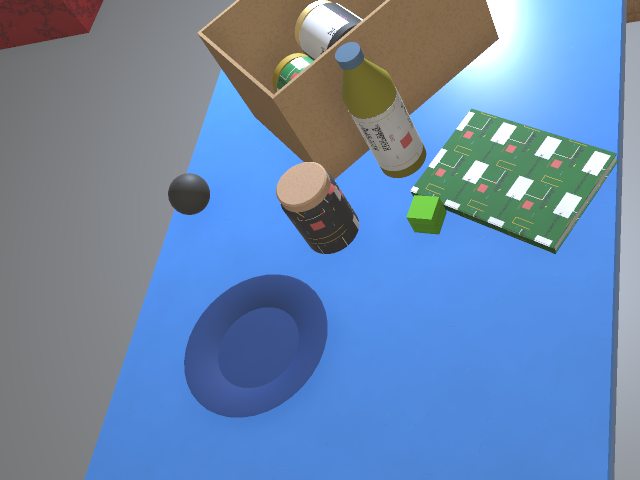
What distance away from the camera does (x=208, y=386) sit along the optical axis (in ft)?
3.436

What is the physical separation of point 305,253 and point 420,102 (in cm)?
25.4

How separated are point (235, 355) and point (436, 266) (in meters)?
0.260

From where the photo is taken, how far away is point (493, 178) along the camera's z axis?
1.048 m

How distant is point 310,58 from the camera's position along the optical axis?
3.993 ft

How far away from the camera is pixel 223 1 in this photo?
290.9 cm

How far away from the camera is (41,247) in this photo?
2.587m

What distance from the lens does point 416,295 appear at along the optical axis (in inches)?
40.02

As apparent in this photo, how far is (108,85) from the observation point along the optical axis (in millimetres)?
2904

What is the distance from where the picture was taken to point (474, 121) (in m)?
1.108

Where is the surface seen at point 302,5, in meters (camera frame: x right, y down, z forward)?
(-0.024, -0.322, 1.230)

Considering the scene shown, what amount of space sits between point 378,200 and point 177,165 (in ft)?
4.986

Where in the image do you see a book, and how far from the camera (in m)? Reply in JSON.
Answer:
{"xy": [516, 178], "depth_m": 1.035}

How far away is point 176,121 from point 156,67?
0.291 metres

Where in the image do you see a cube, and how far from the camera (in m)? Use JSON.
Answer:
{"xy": [426, 214], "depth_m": 1.034}

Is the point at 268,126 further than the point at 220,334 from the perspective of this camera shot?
Yes

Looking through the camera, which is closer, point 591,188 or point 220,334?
point 591,188

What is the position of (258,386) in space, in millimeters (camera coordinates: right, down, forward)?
(-71, 168, 1028)

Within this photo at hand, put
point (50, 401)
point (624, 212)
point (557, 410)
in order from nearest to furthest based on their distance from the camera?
point (557, 410) < point (624, 212) < point (50, 401)
